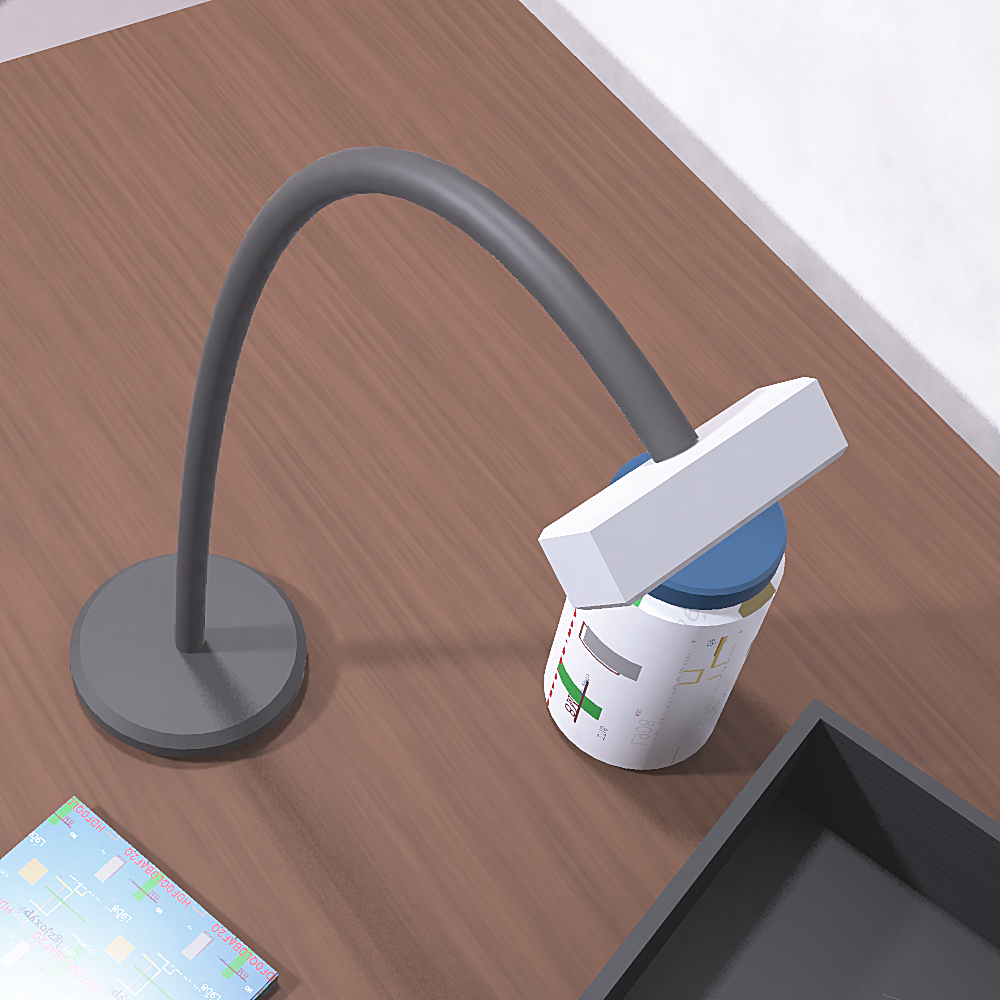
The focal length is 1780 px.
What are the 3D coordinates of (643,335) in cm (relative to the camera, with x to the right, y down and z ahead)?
(8.5, -9.7, 105.4)

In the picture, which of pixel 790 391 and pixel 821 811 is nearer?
pixel 790 391

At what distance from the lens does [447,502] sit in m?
0.958

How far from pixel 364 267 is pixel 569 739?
1.101ft

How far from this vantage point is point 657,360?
3.424 feet

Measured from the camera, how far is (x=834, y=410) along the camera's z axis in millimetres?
1039

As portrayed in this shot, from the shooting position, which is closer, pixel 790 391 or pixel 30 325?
pixel 790 391

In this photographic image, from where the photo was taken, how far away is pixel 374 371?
3.306 ft

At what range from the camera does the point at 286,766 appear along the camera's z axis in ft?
2.778

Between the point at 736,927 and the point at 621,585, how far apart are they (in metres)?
0.412

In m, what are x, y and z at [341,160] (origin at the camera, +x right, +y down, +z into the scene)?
(-0.048, -0.103, 0.539)

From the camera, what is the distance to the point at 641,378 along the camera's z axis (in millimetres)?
483

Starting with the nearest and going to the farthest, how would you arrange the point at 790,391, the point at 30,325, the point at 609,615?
the point at 790,391, the point at 609,615, the point at 30,325

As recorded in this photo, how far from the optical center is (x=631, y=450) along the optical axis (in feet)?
3.275

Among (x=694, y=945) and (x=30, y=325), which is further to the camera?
(x=30, y=325)

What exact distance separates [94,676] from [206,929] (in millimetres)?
136

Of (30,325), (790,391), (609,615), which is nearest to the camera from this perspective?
(790,391)

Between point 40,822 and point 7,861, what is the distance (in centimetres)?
2.8

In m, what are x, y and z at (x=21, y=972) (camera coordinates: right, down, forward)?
(-0.203, 0.201, 0.759)

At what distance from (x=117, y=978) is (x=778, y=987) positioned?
0.294 meters

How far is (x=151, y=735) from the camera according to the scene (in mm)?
829

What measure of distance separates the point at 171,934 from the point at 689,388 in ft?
1.444

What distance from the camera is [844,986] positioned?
81.4 centimetres
